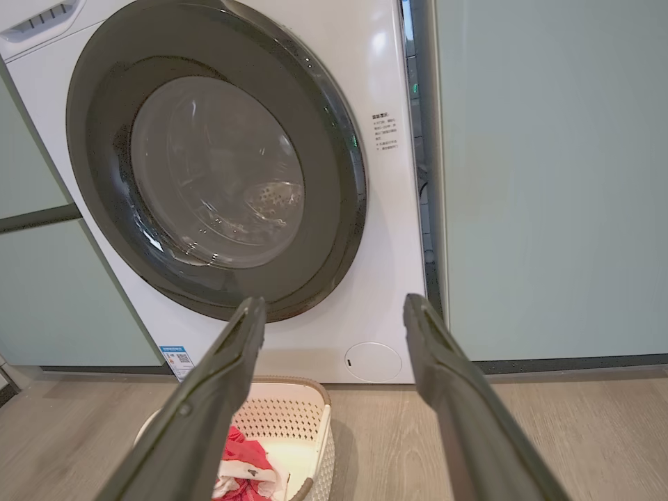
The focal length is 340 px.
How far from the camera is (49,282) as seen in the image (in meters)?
0.730

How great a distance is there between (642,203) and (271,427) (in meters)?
0.696

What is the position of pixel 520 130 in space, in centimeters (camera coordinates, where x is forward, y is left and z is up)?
(43.3, -24.0, 15.4)

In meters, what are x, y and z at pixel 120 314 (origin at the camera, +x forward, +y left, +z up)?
(0.740, 0.471, -0.141)

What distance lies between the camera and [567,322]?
0.564 metres

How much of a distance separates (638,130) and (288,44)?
1.462 ft

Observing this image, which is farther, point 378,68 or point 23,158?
point 23,158

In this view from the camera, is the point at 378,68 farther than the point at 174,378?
No

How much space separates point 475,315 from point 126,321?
2.378 ft

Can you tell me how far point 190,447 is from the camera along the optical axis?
0.200 feet

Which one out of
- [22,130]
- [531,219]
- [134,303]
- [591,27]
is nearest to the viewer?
[591,27]

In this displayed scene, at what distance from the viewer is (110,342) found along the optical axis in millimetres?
797

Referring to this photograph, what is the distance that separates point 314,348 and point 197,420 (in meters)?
0.636

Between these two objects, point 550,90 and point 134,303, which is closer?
point 550,90

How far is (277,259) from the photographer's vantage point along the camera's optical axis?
57.4 centimetres

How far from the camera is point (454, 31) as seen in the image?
392 millimetres

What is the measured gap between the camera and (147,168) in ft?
1.855

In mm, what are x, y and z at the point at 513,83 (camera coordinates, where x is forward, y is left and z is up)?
(409, -219, 204)

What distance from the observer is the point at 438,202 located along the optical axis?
0.499 meters

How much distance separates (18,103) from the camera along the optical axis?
1.731 feet

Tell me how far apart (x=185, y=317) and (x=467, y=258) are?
0.560 m

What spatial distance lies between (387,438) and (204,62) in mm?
670

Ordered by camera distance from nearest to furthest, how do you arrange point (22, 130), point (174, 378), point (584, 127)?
1. point (584, 127)
2. point (22, 130)
3. point (174, 378)
